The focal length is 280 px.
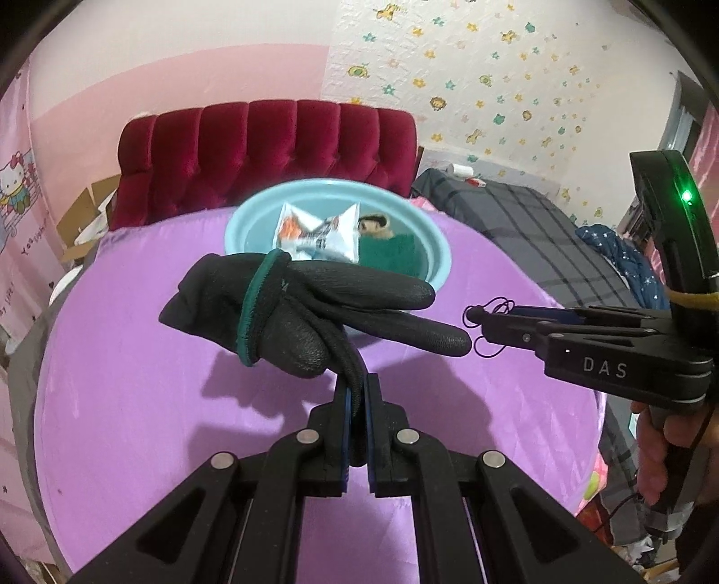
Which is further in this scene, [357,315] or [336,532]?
[336,532]

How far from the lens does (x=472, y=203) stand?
3.579 feet

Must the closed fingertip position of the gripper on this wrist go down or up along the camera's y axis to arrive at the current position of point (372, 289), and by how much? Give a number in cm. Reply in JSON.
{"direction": "up", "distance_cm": 4.5}

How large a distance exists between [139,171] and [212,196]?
1.076 ft

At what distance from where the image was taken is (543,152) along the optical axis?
1380 millimetres

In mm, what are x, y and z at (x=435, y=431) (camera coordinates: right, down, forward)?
(86, 129, 265)

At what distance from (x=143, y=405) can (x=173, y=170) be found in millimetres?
908

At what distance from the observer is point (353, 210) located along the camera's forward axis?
0.321 meters

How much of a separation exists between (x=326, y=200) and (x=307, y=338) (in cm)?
33.8

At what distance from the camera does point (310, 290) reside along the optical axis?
0.412 feet

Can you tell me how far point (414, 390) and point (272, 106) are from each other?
1.042 meters

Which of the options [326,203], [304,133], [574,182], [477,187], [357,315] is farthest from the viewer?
[574,182]

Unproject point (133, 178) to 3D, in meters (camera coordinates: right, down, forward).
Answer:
(-0.806, -0.481, 0.677)

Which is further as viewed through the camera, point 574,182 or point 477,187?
point 574,182

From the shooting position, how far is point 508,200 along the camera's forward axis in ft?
4.202

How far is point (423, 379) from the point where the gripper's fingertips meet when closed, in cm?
19.7

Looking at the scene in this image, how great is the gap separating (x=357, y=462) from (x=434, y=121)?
1.459 metres

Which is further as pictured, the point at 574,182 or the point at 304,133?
the point at 574,182

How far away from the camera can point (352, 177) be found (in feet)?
3.376

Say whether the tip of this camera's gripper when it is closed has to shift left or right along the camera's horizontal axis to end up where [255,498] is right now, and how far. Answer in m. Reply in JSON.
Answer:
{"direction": "left", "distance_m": 0.023}

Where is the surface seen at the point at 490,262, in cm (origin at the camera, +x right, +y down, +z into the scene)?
(25.5, -9.1, 46.9)

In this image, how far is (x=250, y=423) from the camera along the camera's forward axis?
24.1cm

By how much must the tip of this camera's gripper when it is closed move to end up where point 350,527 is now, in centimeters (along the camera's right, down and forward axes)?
(-0.3, 16.1, 6.3)

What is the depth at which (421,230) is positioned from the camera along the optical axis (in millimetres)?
364

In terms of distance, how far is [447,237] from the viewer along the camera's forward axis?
0.495 metres

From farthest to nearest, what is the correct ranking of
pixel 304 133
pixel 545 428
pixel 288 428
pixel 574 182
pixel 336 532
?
pixel 574 182
pixel 304 133
pixel 545 428
pixel 288 428
pixel 336 532

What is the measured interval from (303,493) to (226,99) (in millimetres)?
1206
